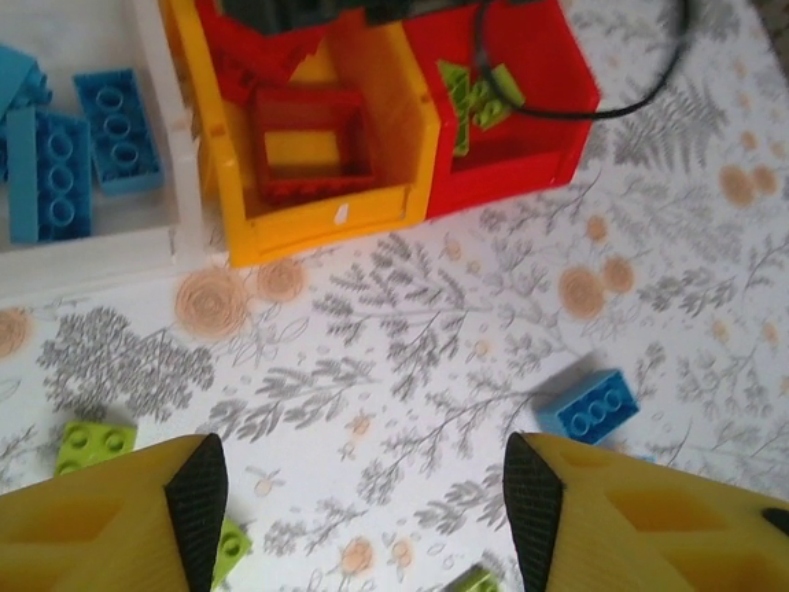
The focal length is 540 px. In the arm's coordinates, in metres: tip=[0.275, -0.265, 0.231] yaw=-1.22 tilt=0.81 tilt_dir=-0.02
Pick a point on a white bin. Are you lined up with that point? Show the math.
White bin: at (62, 261)
Where the gripper would land if lowered vertically: (222, 436)
Error right in the image ≈ -0.081 m
Error up in the image ≈ 0.079 m
Image right, in the arm's axes = (cos(yaw), sin(yaw)) = (cos(-1.22), sin(-1.22)) = (0.344, -0.939)
Image up, in the arm's axes = (-sin(yaw), cos(yaw)) = (0.939, 0.344)
Move = error right × image right + error up × image up = -0.081 × (0.344, -0.939) + 0.079 × (0.939, 0.344) = (0.046, 0.103) m
Target = tip + move = (0.275, -0.265) + (0.046, 0.103) = (0.321, -0.162) m
Distance to move = √(0.046² + 0.103²) = 0.113 m
Lined up (within 0.02 m)? 0.113 ≥ 0.02, so no
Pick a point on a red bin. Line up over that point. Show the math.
Red bin: at (515, 161)
Where the gripper would land if lowered vertically: (222, 436)
Error right in the image ≈ 0.166 m
Error up in the image ≈ 0.164 m
Image right, in the arm's axes = (cos(yaw), sin(yaw)) = (cos(-1.22), sin(-1.22)) = (0.344, -0.939)
Image up, in the arm's axes = (-sin(yaw), cos(yaw)) = (0.939, 0.344)
Move = error right × image right + error up × image up = 0.166 × (0.344, -0.939) + 0.164 × (0.939, 0.344) = (0.211, -0.099) m
Target = tip + move = (0.275, -0.265) + (0.211, -0.099) = (0.486, -0.364) m
Distance to move = √(0.211² + (-0.099)²) = 0.233 m
Already lined up (within 0.02 m)? 0.233 ≥ 0.02, so no
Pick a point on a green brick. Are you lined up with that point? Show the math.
Green brick: at (482, 91)
Where the gripper would land if lowered vertically: (222, 436)
Error right in the image ≈ 0.160 m
Error up in the image ≈ 0.226 m
Image right, in the arm's axes = (cos(yaw), sin(yaw)) = (cos(-1.22), sin(-1.22)) = (0.344, -0.939)
Image up, in the arm's axes = (-sin(yaw), cos(yaw)) = (0.939, 0.344)
Move = error right × image right + error up × image up = 0.160 × (0.344, -0.939) + 0.226 × (0.939, 0.344) = (0.267, -0.072) m
Target = tip + move = (0.275, -0.265) + (0.267, -0.072) = (0.542, -0.337) m
Distance to move = √(0.267² + (-0.072)²) = 0.277 m
Lined up (within 0.02 m)? 0.277 ≥ 0.02, so no
